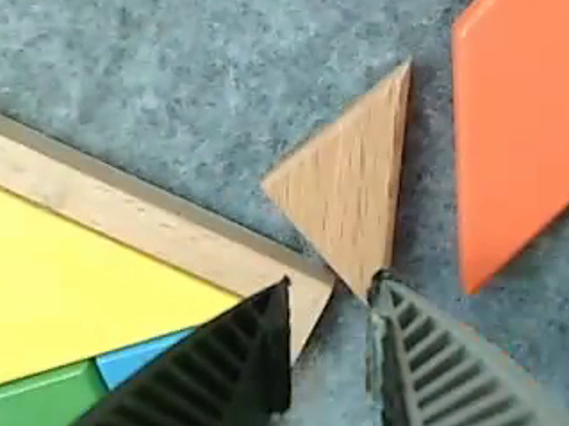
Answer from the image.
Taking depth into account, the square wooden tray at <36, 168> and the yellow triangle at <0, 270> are 2.2 centimetres apart.
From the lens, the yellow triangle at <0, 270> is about 15.2 centimetres away.
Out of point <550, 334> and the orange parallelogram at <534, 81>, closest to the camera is the orange parallelogram at <534, 81>.
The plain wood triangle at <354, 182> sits 13.7 centimetres from the camera.
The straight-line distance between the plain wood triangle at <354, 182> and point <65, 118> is 5.5 centimetres.
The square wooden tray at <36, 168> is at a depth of 14.5 centimetres.
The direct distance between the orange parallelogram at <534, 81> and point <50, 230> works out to 8.8 centimetres.
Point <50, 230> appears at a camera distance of 14.9 centimetres.
